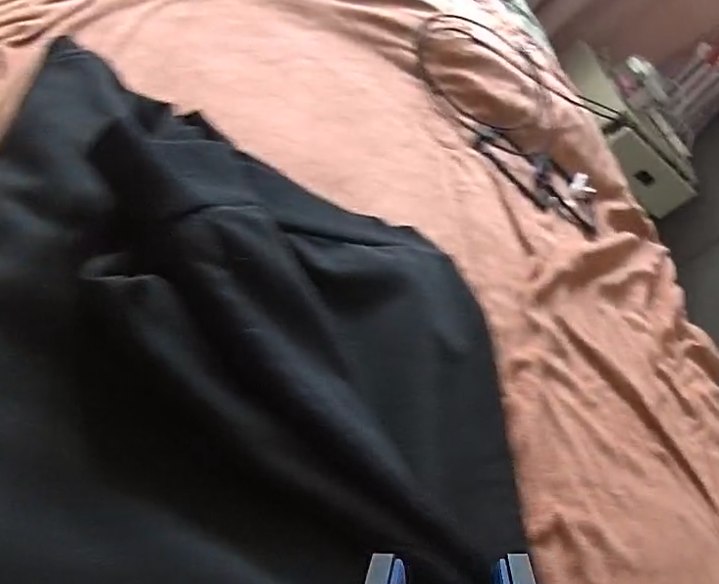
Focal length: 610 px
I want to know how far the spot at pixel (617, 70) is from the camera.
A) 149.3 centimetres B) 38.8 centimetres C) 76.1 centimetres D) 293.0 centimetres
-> A)
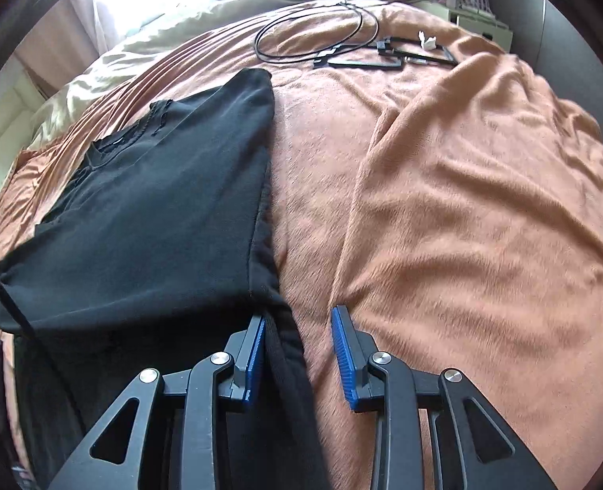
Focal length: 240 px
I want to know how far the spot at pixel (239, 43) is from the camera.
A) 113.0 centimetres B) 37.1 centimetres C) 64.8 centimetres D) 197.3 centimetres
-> B)
